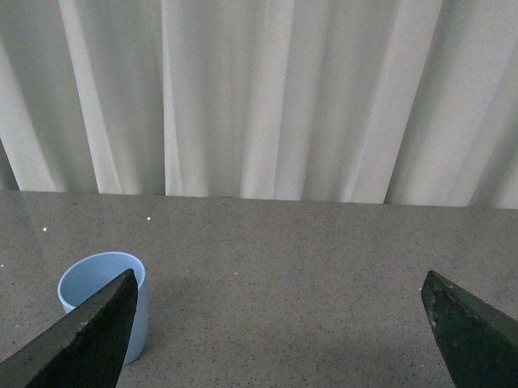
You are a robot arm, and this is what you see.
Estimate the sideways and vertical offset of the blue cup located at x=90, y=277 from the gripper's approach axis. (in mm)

left by 171 mm, then down by 171 mm

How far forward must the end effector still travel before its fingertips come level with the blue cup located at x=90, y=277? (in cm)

19.9 cm

